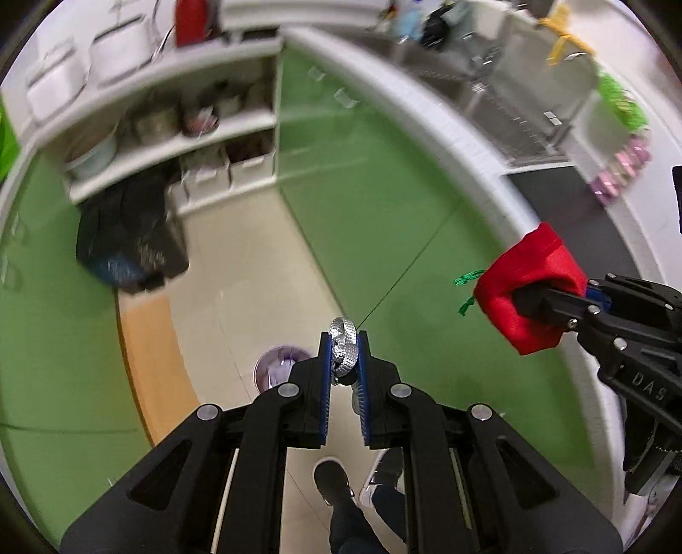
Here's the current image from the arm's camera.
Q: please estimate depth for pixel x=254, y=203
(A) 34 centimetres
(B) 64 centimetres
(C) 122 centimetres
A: (C)
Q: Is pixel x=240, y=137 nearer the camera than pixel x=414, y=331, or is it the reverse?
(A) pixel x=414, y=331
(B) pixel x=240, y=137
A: (A)
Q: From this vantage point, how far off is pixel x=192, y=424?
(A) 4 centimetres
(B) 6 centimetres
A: (B)
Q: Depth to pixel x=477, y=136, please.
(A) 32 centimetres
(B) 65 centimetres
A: (A)
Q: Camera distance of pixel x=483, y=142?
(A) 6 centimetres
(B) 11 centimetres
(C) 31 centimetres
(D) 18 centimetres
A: (C)
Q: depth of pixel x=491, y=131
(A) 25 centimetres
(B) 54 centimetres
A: (B)
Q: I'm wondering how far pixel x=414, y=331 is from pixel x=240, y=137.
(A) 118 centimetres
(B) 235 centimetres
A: (A)
